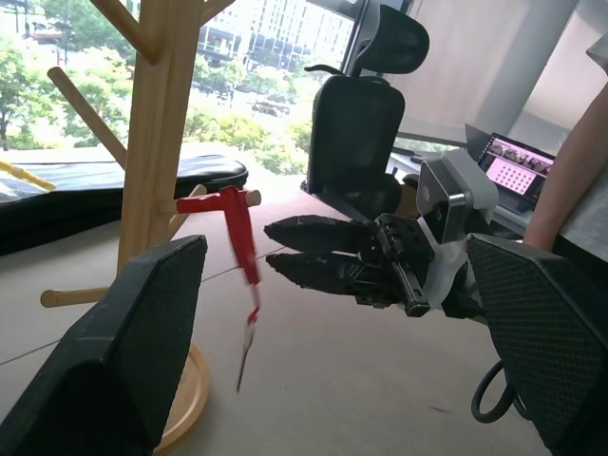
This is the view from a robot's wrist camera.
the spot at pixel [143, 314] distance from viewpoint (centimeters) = 6.6
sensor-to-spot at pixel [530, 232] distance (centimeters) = 80.1
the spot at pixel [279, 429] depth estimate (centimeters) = 30.4
